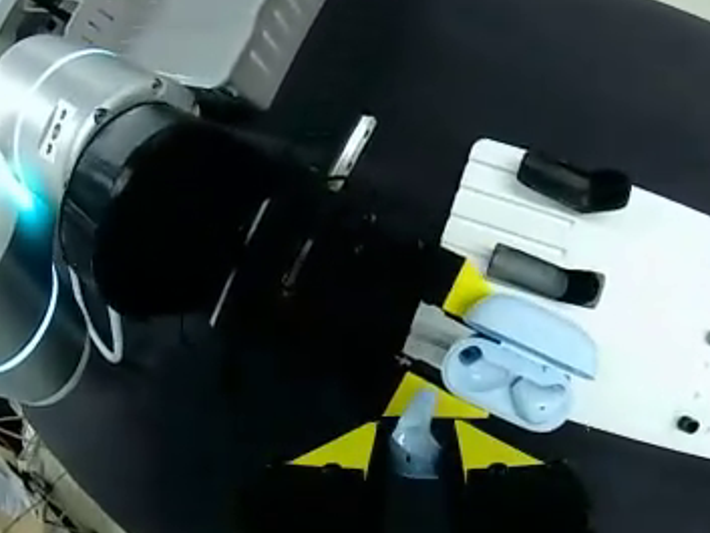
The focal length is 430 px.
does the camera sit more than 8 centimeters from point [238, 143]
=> yes
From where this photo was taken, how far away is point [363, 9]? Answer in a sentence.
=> The depth is 32.3 centimeters.
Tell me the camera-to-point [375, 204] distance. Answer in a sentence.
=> Its depth is about 29.5 centimeters.
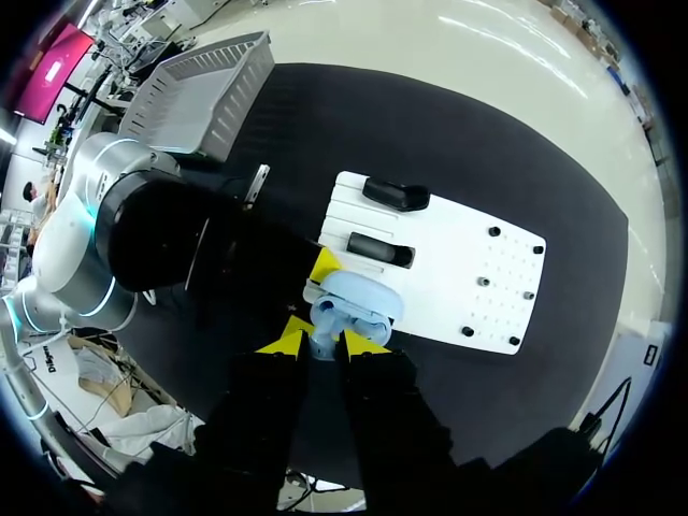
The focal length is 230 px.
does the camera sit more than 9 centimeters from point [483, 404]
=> yes
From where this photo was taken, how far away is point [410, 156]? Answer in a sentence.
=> The depth is 24.9 centimeters.
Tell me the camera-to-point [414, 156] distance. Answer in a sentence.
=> Its depth is about 24.9 centimeters.
